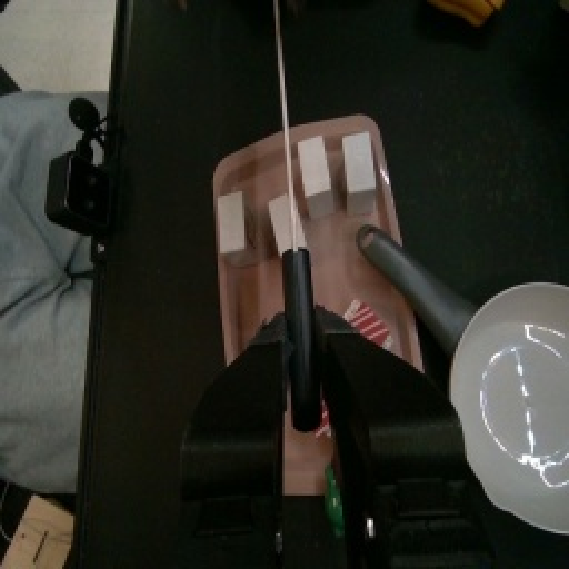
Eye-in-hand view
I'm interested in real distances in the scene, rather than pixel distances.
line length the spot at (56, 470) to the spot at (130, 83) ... 15.2 inches
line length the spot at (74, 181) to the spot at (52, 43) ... 51.4 inches
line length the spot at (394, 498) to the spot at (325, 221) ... 9.2 inches
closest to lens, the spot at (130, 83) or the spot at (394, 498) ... the spot at (394, 498)
